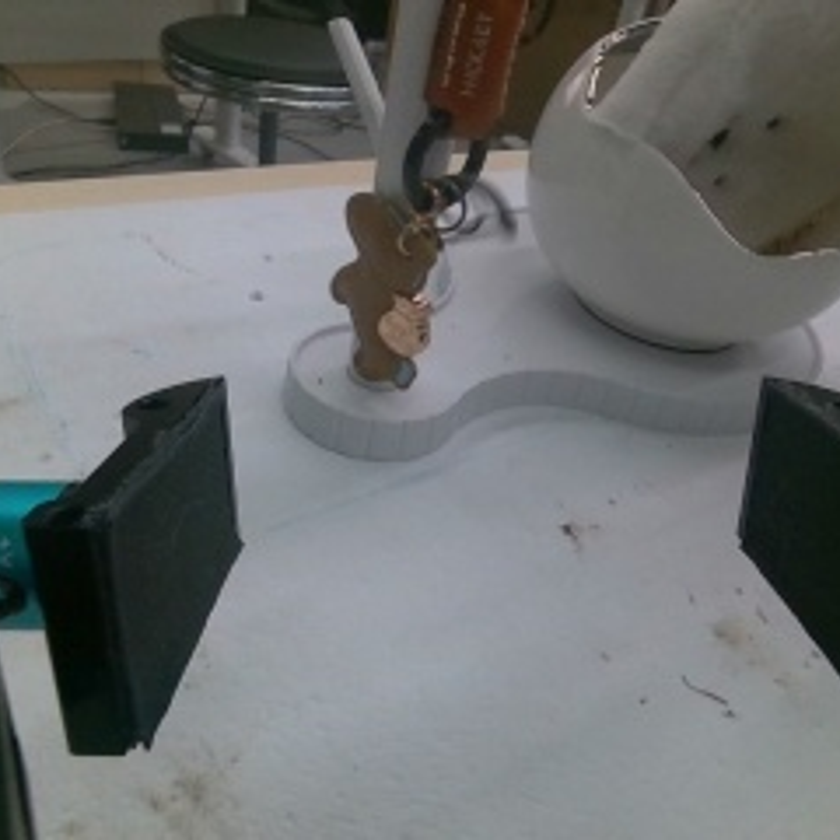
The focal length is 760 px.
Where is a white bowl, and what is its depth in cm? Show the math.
Pixel: (680, 225)
Edges: (542, 117), (834, 297)
Size in pixels = sqrt((834 - 542)^2 + (297 - 117)^2) = 343 px
True size: about 12.3 cm
Depth = focal length * true size / size in pixels = 760 * 12.3 / 343 = 27.3 cm
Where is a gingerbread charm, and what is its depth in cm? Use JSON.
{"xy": [390, 278], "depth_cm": 22.1}
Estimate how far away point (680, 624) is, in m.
0.209
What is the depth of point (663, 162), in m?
0.242
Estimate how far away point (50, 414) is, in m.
0.230
